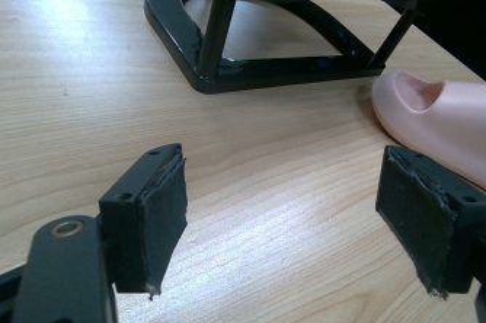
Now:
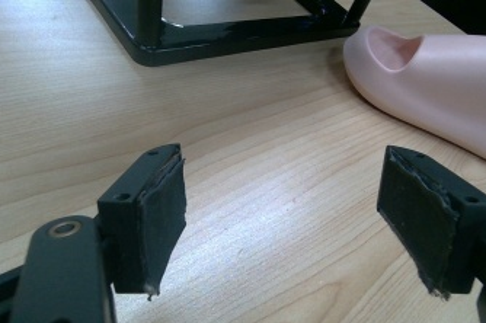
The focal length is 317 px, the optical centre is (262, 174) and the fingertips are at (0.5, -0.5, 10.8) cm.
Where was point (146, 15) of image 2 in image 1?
[209, 49]
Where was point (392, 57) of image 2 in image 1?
[414, 98]
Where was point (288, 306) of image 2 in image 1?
[323, 310]
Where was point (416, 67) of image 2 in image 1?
[438, 110]
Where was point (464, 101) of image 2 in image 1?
[481, 142]
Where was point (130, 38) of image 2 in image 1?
[191, 68]
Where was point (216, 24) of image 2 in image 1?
[263, 59]
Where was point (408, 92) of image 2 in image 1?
[429, 131]
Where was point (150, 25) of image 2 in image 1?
[210, 58]
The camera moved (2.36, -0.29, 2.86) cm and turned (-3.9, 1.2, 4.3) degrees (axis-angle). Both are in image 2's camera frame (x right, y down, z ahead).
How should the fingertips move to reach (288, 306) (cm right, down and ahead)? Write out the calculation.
Match in image 1: (323, 310)
Lens distortion: small
Corrected for the turn = (323, 310) rotated by (3.9, -1.2, -4.3) degrees = (324, 280)
Disparity in x = 324 - 288 = 36 px
Pixels from centre = 324 - 262 = 62 px
Depth = (focal length * move right - pixels from centre * move ahead) / disparity = (317 * 2.36 - 62 * 2.86) / 36 = (748.12 - 177.32) / 36 = 570.8 / 36 = 15.9 cm
Right of the camera = (x - centre x) * depth / focal length = (288 - 262) * 15.9 / 317 = 1.3 cm
Down from the camera = (y - centre y) * depth / focal length = (306 - 174) * 15.9 / 317 = 6.6 cm
Offset = (right, down, depth) - fingertips = (1.3, 6.6, 15.9) - (0.5, -0.5, 10.8) = (0.8, 7.1, 5.1) cm
Between the fingers? no
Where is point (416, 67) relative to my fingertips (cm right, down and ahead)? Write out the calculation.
Match in image 1: (438, 110)
Lens distortion: small, but the point shifts too little to triangulate reliably
Estimated depth: about 25.7 cm
Right of the camera: about 12.7 cm
Down from the camera: about -8.8 cm
Offset = (right, down, depth) - fingertips = (12.7, -8.8, 25.7) - (0.5, -0.5, 10.8) = (12.2, -8.3, 14.9) cm
Between the fingers? no
